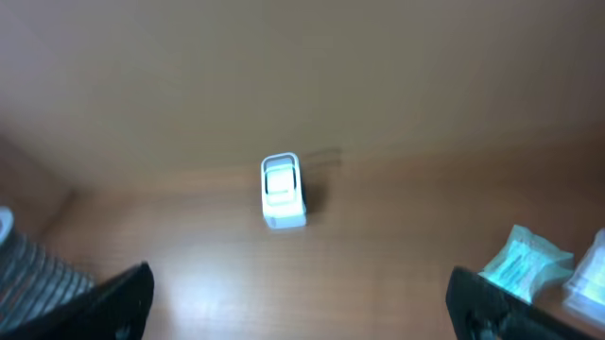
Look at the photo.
Is pixel <167, 25> more in the foreground than pixel <546, 318>? nope
how far between pixel <557, 272> and pixel <591, 142>
A rough figure will do. roughly 0.32 metres
How far apart are pixel <445, 232> and pixel <143, 314> in real space, point to point? A rough figure will do. roughly 0.59 metres
